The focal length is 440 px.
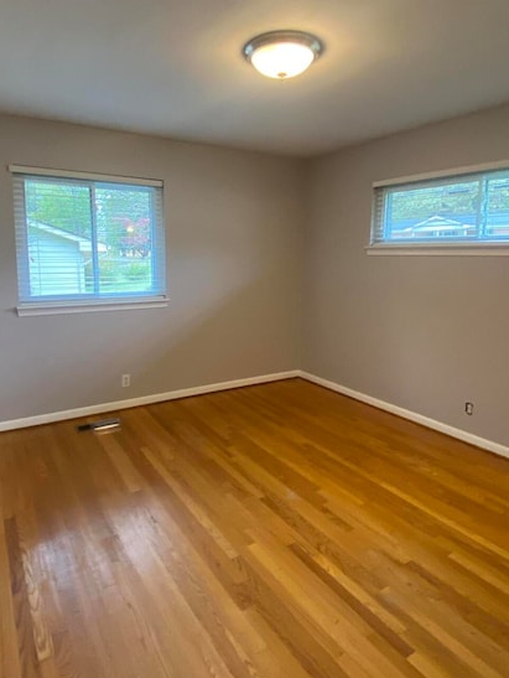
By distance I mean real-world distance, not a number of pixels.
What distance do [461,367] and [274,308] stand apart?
1935mm

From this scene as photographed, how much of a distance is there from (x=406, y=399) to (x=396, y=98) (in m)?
2.33

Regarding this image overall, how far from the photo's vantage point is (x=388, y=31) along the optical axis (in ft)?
6.39

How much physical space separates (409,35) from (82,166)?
8.17ft

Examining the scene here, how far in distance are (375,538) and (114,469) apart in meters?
1.63

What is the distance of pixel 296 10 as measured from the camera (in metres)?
1.75

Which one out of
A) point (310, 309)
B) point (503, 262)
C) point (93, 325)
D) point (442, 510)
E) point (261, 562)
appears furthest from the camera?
point (310, 309)

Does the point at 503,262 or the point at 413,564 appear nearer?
the point at 413,564

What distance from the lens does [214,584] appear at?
1937 mm

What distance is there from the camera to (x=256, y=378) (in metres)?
4.72

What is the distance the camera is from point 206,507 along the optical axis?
8.16 ft

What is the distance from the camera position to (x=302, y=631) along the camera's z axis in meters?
1.73

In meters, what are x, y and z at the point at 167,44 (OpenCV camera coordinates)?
(-0.42, -1.42, 2.00)

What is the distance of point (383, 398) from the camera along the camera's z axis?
405 centimetres

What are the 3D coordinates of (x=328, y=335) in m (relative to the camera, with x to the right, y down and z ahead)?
(0.75, -0.06, 4.56)

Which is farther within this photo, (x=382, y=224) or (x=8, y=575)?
(x=382, y=224)

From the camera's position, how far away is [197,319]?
4.19 metres

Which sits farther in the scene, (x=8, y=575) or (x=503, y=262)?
(x=503, y=262)

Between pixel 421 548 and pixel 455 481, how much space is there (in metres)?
0.76

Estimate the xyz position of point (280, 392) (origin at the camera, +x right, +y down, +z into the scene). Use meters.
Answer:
(0.25, 0.51, 4.48)

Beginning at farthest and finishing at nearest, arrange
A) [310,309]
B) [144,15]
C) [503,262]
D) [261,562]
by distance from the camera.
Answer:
[310,309]
[503,262]
[261,562]
[144,15]

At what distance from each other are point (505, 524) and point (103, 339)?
10.0 ft

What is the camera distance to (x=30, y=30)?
1863 millimetres
